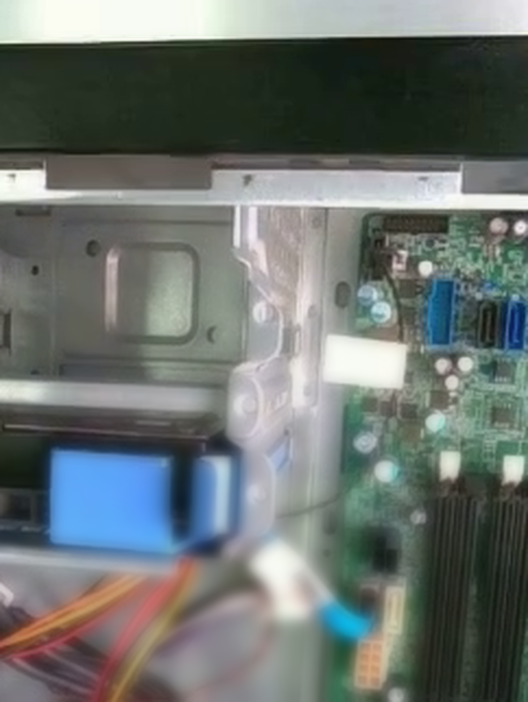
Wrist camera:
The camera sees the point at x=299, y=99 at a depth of 15.7 centimetres.
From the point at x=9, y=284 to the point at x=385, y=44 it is 21.7 centimetres.
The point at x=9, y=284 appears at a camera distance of 33.6 centimetres.
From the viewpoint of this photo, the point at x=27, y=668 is 27.3 centimetres away.
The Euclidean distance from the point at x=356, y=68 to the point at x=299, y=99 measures 1.1 centimetres.
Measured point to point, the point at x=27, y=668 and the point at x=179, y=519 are 13.1 centimetres apart.
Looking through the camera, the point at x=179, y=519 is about 18.0 centimetres away.
